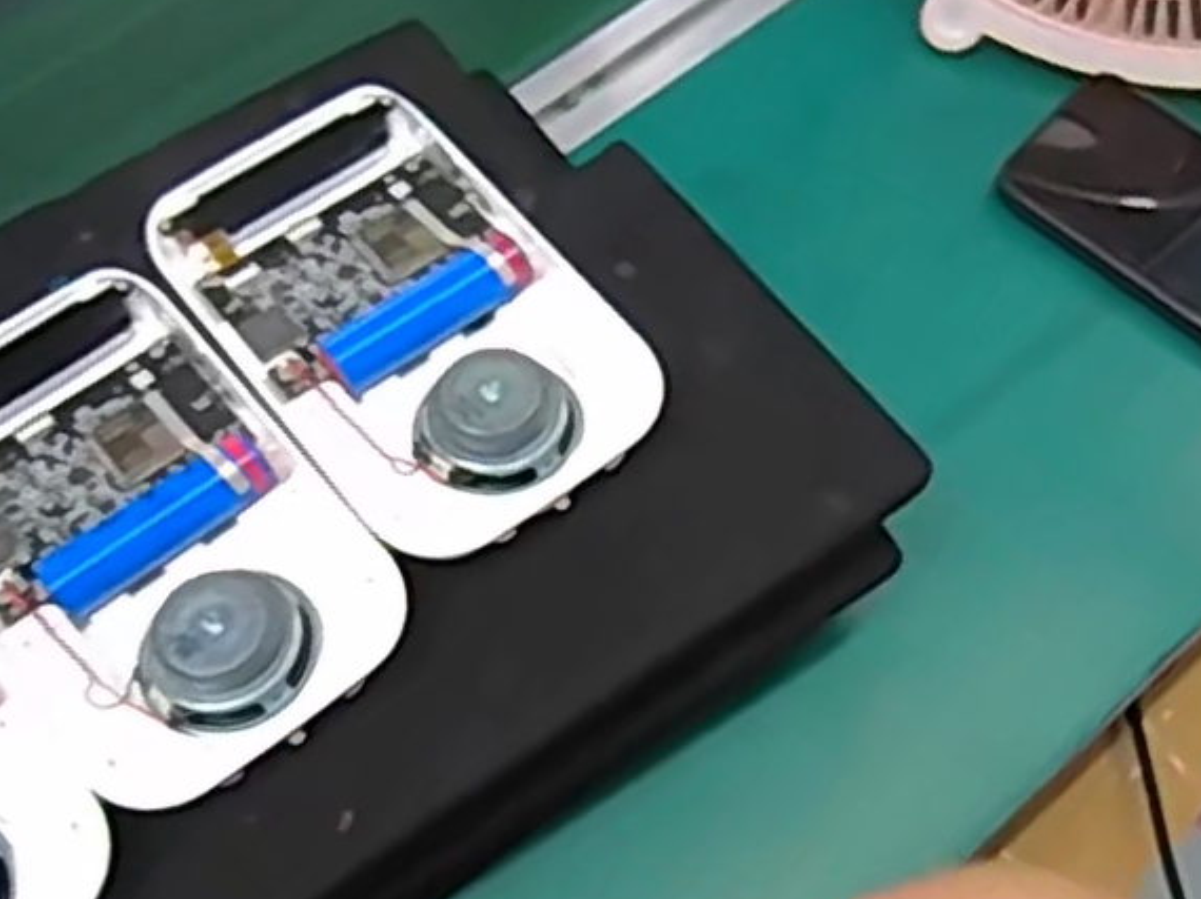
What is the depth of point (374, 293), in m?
0.396
